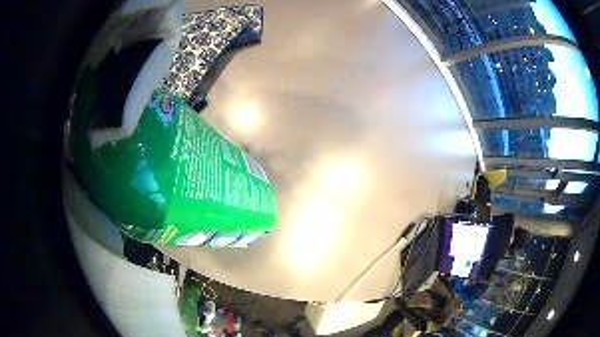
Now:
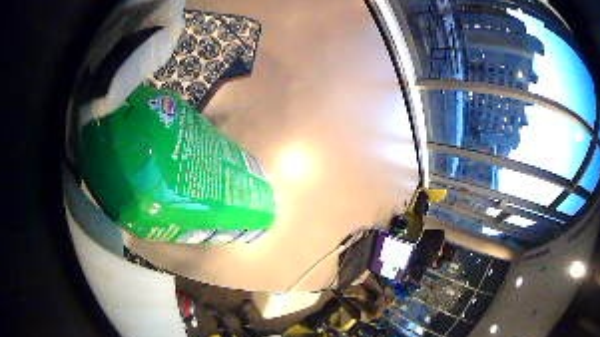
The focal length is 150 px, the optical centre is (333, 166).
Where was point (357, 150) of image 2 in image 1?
[399, 112]
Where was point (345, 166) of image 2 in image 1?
[389, 130]
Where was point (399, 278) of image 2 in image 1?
[471, 276]
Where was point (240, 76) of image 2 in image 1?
[250, 44]
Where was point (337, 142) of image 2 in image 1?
[372, 101]
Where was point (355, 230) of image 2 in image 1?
[417, 217]
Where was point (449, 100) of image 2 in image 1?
[480, 73]
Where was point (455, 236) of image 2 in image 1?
[522, 220]
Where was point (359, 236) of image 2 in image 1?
[423, 225]
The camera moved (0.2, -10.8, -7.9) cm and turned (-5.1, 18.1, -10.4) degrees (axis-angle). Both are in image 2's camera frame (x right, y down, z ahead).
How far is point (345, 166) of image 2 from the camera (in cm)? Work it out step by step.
Same point in image 1: (389, 130)
Lens distortion: small
With the camera's turn undone = (389, 130) rotated by (5.1, -18.1, 10.4) degrees = (346, 125)
Disparity in y = 125 − 166 = -41 px
Pixels from centre = 125 − 166 = -41 px
Depth = (focal length × move down − pixels from centre × move ahead) ÷ disparity = (150 × (-10.8) − (-41) × (-7.9)) ÷ (-41) = (-1620 − 323.9) ÷ (-41) = -1943.9 ÷ (-41) = 47.4 cm
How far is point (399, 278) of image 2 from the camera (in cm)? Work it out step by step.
Same point in image 1: (471, 276)
Lens distortion: too large to triangulate
Depth by eye ≈ 68.1 cm
